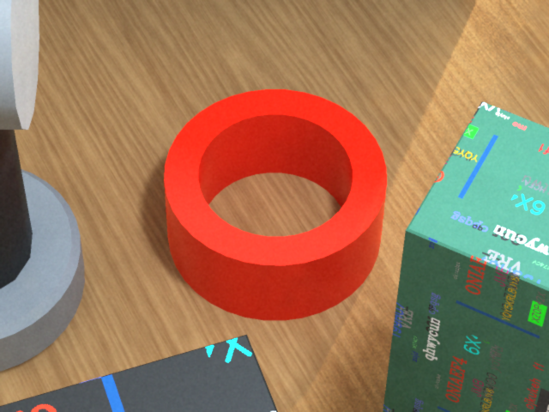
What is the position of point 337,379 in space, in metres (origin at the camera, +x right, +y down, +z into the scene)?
(0.030, 0.084, 0.817)

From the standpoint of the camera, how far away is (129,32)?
0.95 meters

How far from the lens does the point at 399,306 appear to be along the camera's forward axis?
651 millimetres

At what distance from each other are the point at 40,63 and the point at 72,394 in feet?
1.17

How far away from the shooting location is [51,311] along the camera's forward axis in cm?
80.4

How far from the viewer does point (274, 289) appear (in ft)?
2.67

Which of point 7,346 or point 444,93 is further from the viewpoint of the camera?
point 444,93

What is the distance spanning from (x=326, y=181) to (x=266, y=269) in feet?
0.31

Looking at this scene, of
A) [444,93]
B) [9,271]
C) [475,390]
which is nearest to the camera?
[475,390]

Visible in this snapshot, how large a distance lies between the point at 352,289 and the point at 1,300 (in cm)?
17.4

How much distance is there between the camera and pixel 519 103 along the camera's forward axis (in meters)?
0.92

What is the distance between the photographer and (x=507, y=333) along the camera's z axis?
628 millimetres

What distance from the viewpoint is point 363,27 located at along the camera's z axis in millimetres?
955

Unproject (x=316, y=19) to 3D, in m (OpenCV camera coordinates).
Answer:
(0.024, -0.106, 0.958)

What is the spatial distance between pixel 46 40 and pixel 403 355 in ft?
1.18

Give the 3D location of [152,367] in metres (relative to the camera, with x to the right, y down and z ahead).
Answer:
(-0.045, 0.060, 0.624)

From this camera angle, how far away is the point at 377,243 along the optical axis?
847 millimetres

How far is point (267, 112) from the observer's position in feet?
2.80

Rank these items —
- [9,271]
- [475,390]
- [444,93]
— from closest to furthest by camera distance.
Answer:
[475,390], [9,271], [444,93]

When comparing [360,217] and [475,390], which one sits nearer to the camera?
[475,390]

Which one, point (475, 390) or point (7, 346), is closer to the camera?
point (475, 390)

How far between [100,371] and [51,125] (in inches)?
6.20

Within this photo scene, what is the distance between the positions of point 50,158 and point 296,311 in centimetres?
16.4
